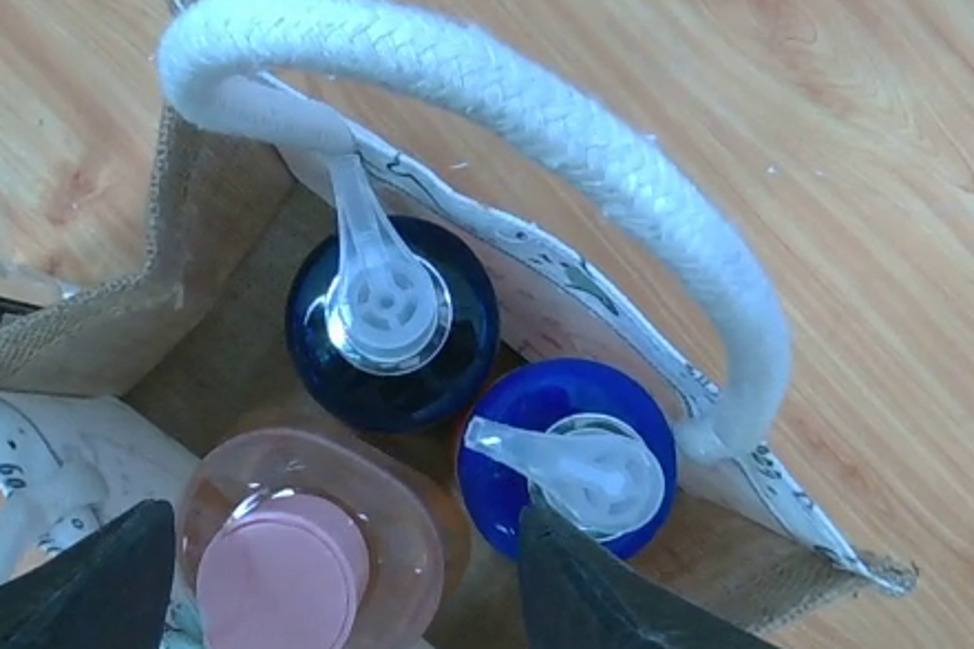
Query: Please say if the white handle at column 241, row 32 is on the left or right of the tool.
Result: left
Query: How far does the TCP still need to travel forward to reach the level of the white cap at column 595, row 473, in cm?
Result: 2.0 cm
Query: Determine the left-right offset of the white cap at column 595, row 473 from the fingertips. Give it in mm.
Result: right: 49 mm
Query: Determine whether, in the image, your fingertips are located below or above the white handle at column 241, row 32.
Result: below
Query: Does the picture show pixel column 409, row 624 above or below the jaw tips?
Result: below
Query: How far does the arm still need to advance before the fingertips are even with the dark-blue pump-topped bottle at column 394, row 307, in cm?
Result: 4.6 cm
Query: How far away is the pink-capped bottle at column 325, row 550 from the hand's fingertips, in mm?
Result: 6 mm
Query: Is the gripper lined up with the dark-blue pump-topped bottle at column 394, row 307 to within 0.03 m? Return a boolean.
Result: true
